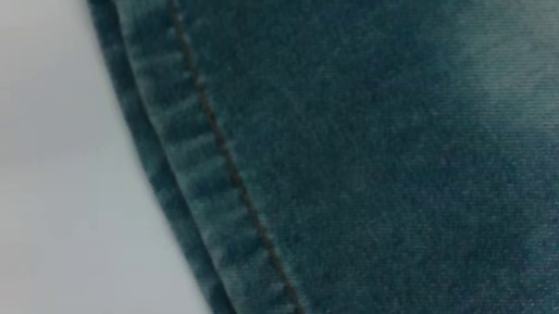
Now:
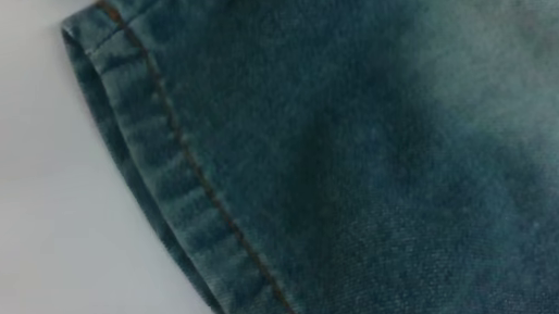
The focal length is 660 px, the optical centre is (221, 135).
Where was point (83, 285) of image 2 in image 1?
[90, 249]
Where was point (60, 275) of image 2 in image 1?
[66, 237]
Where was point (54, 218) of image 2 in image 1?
[62, 176]
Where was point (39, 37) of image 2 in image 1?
out of view
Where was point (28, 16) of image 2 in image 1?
out of view
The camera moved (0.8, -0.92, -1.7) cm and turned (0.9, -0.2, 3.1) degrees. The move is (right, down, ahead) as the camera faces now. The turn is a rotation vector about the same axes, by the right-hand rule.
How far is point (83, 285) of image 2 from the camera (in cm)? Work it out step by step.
Match in image 1: (90, 249)
Lens distortion: small
Without the rotation = (90, 249) rotated by (-0.9, 0.2, -3.1) degrees = (99, 267)
Shift in y = 267 - 285 = -18 px
Pixels from centre = 267 - 135 = 132 px
Depth = (focal length * move down - pixels from centre * move ahead) / shift = (660 * (-0.92) - 132 * (-1.7)) / (-18) = (-607.2 - (-224.4)) / (-18) = -382.8 / (-18) = 21.3 cm
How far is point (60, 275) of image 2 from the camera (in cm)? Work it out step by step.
Match in image 1: (66, 237)
Lens distortion: small
Without the rotation = (66, 237) rotated by (-0.9, 0.2, -3.1) degrees = (74, 256)
Shift in y = 256 - 275 = -19 px
Pixels from centre = 256 - 135 = 121 px
Depth = (focal length * move down - pixels from centre * move ahead) / shift = (660 * (-0.92) - 121 * (-1.7)) / (-19) = (-607.2 - (-205.7)) / (-19) = -401.5 / (-19) = 21.1 cm
